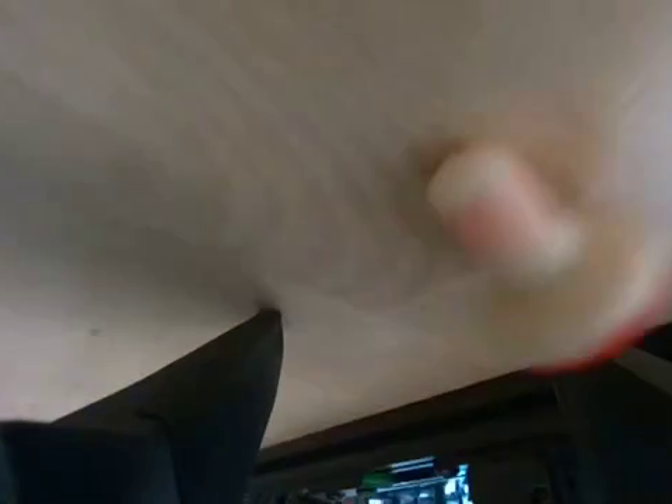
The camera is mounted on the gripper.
**Question:** Is the gap between the camera and point (242,479) smaller than 70mm? (Y/N)
**Answer:** N.

**Question:** What's the camera's distance to point (3,234) in mm? No need to be exact. Number only.
**Answer:** 83

**Question:** hey which is further back, point (594,280) or point (423,326)
**Answer:** point (423,326)

**Question:** Depth estimate for point (520,259), please. Measure in mm. No need to be exact. Number only.
**Answer:** 82

**Question:** Depth reading at point (46,262) in mm? No need to be exact. Number only.
**Answer:** 91

